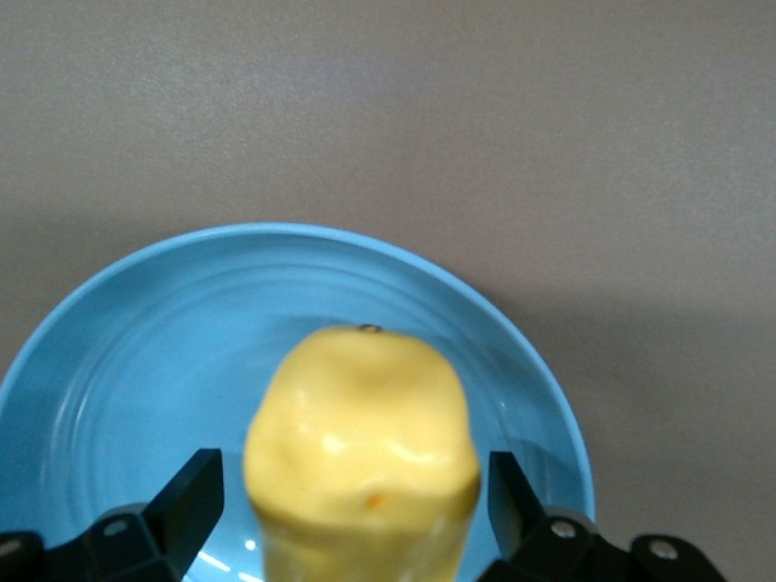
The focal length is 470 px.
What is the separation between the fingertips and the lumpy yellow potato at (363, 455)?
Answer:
approx 1.4 inches
